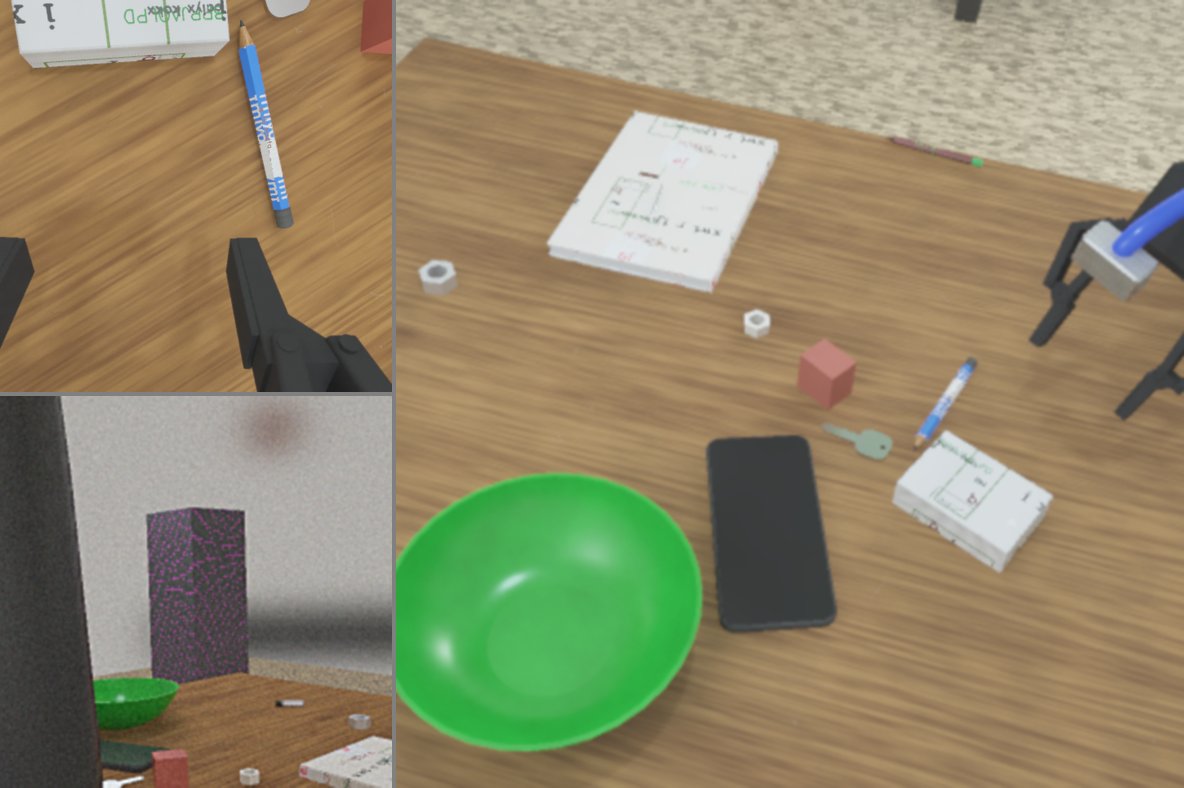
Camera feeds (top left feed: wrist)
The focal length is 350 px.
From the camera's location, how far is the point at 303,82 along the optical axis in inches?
7.55

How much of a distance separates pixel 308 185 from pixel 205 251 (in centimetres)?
6.9

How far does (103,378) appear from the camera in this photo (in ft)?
0.606

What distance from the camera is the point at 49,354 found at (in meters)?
0.176

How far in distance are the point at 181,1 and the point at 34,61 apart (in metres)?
0.069

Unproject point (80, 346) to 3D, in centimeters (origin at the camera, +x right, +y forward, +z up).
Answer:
(-6.1, 18.0, -8.0)

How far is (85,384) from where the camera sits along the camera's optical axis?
183 millimetres

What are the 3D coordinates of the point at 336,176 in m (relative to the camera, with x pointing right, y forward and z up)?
(0.080, 0.203, 0.011)

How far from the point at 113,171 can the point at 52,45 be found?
0.207 feet

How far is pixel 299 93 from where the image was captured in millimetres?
192

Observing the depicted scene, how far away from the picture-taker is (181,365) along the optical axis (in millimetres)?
194

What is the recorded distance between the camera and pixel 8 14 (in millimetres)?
155

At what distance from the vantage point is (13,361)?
173 mm

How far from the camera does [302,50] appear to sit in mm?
190

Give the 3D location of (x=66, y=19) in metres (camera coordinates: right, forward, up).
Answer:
(-0.053, 0.138, 0.072)

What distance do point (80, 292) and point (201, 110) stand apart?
11.4 centimetres
